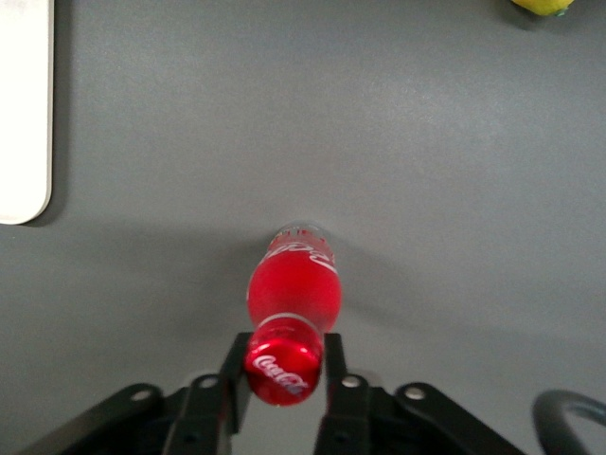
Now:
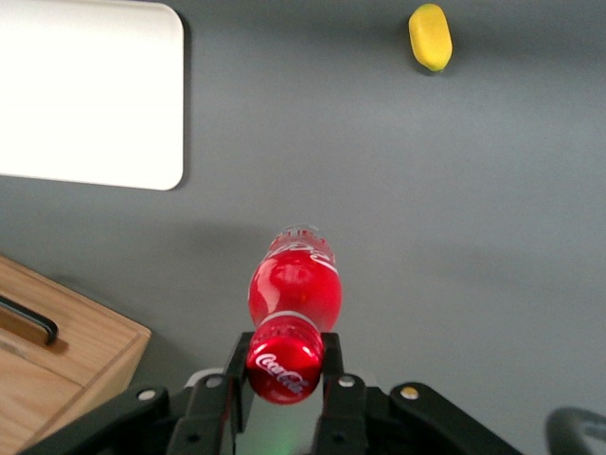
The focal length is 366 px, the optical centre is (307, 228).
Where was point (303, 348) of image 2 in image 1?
moved
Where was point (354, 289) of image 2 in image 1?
hidden
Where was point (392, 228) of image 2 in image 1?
[441, 309]
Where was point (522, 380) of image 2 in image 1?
out of view
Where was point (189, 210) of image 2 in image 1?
[61, 256]
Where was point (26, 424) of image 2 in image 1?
out of view
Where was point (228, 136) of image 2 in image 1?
[139, 121]
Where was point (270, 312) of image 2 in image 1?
moved
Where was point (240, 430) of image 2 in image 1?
on the gripper
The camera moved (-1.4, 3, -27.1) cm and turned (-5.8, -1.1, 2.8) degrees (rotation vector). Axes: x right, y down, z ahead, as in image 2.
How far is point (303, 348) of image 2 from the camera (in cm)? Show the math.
In image 1: it moved, so can't triangulate
Estimated depth ≈ 12.3 cm
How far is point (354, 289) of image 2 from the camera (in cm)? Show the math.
In image 1: hidden, so can't triangulate
Estimated depth ≈ 60.8 cm
